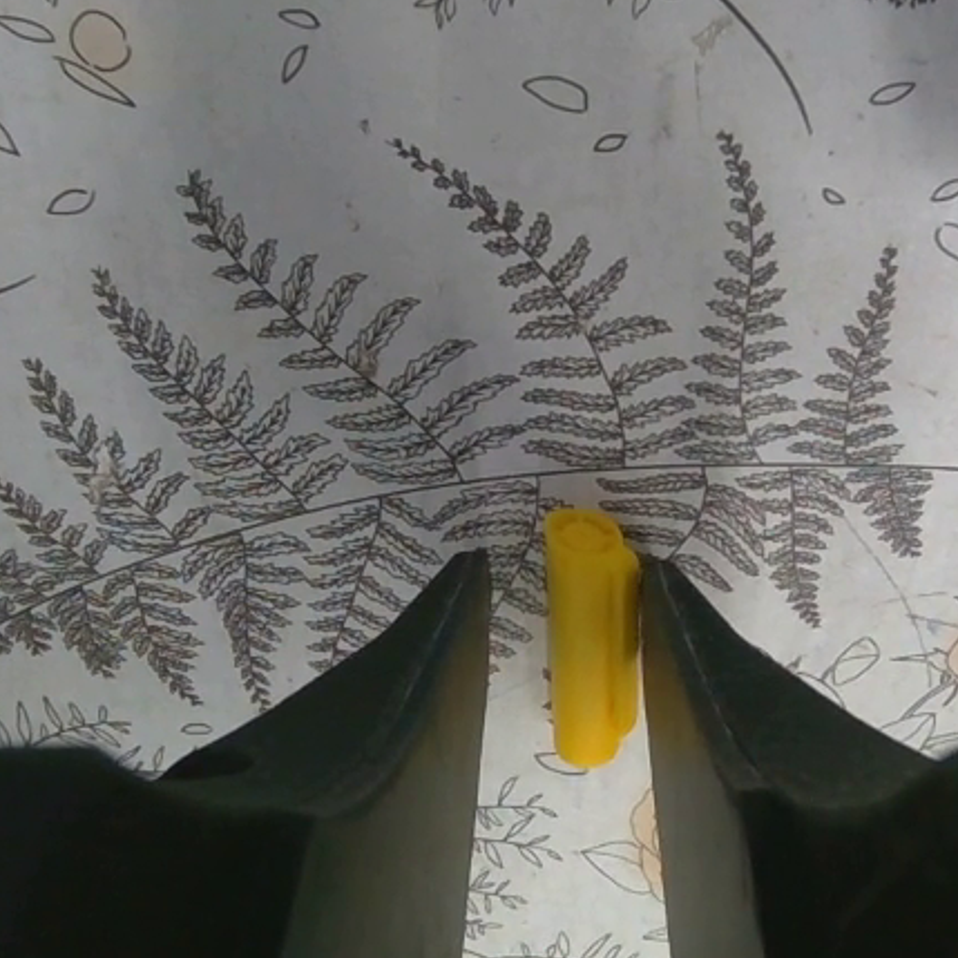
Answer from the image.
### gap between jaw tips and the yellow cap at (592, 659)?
0.013 m away.

